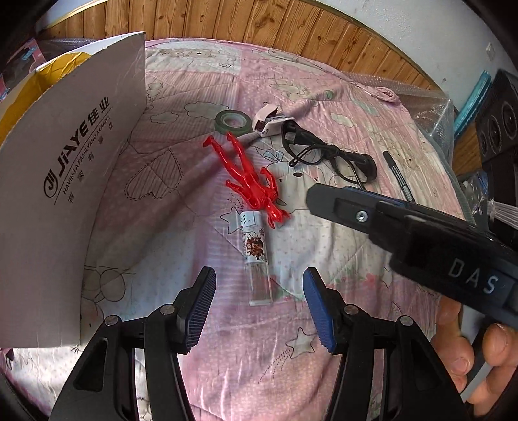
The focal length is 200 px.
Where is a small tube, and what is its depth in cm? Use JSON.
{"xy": [254, 242], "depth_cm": 16.5}
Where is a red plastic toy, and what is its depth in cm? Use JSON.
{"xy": [259, 196], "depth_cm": 18.2}
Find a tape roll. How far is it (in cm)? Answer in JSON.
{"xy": [234, 121], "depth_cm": 23.8}
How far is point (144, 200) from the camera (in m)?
0.165
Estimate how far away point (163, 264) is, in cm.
14.5
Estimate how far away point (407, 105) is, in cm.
55.4
